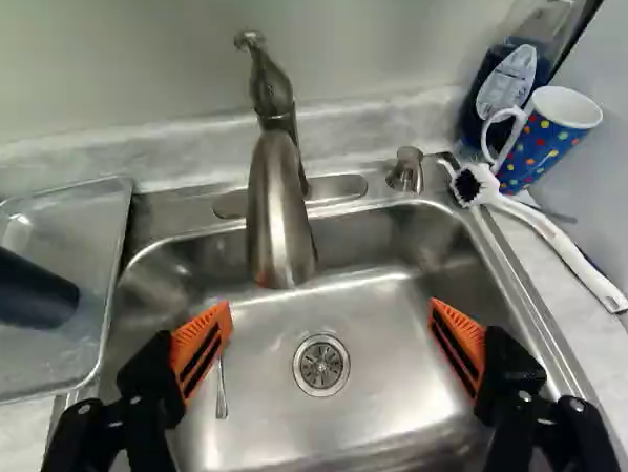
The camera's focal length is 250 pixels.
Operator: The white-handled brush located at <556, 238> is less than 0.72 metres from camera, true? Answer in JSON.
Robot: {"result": true}
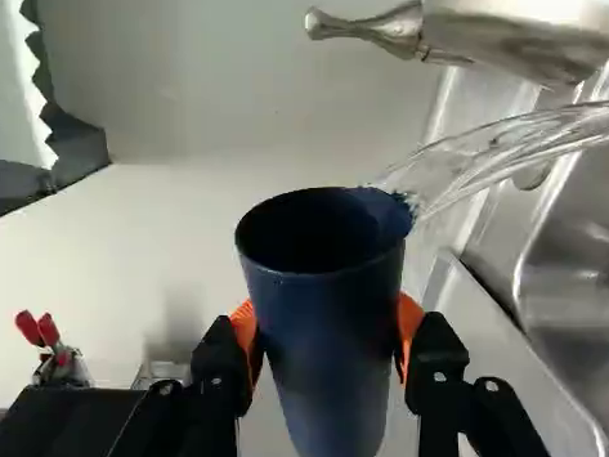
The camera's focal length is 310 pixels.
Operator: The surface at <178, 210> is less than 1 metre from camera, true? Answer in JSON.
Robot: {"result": true}
